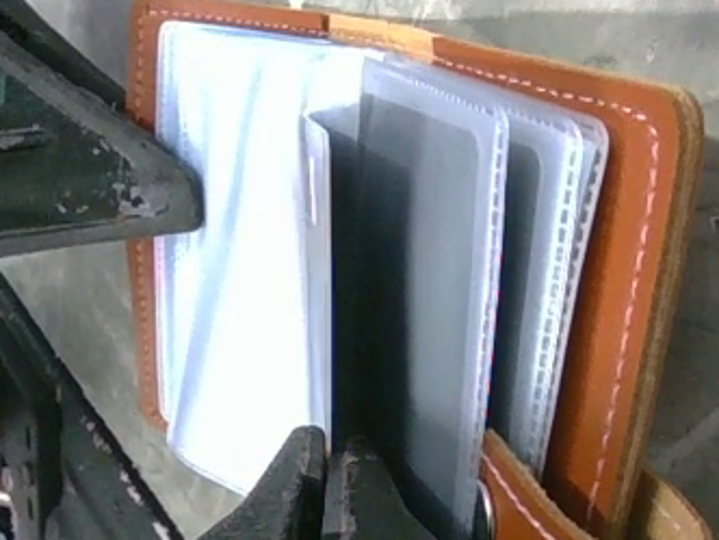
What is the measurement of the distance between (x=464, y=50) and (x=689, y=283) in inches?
1.75

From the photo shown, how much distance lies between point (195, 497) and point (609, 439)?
171 mm

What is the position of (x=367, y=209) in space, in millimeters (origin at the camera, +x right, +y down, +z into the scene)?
(1, -9, 151)

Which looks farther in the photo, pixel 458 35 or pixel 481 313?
pixel 458 35

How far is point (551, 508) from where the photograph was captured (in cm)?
11.3

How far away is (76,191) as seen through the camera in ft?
0.68

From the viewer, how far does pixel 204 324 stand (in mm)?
213

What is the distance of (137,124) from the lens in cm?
21.7

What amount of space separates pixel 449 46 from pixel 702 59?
0.04 m

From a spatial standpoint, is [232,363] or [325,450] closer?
[325,450]

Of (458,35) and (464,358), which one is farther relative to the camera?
(458,35)

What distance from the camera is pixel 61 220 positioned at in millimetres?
210

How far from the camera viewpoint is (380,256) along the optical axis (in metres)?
0.15

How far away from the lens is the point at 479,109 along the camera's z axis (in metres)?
0.12

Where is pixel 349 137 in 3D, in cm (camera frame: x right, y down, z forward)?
(-0.2, -2.1, 15.6)

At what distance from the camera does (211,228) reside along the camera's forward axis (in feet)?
0.67

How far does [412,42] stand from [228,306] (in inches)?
3.19

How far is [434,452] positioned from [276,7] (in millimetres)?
93

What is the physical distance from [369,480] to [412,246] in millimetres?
37

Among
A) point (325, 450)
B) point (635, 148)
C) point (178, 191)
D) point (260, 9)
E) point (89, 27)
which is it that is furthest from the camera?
point (89, 27)

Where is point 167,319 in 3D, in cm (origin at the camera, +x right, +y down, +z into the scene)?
(-4.6, 1.2, 22.5)

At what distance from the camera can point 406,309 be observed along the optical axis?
14.0 centimetres

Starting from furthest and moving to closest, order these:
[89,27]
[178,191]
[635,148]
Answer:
1. [89,27]
2. [178,191]
3. [635,148]
